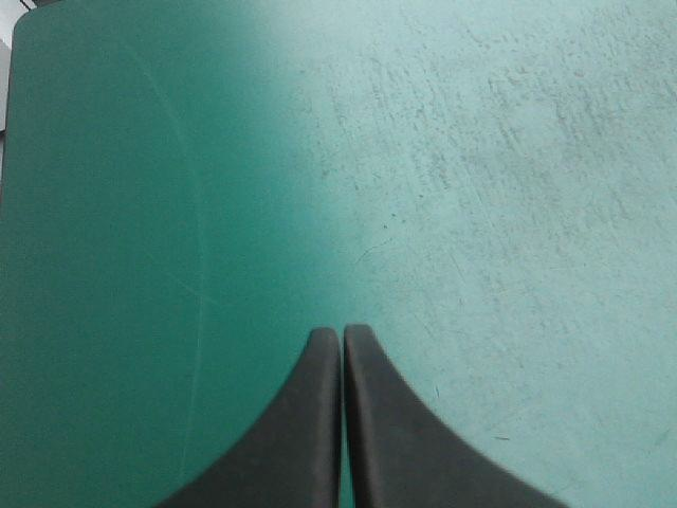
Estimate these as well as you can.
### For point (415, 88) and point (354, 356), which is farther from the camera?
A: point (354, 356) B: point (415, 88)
B

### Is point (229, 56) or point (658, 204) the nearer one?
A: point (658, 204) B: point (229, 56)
A

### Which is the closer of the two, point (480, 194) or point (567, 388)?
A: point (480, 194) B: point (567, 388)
B

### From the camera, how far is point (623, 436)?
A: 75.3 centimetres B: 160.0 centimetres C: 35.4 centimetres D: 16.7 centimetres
C

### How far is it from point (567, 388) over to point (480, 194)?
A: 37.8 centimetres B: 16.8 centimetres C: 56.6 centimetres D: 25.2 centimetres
B

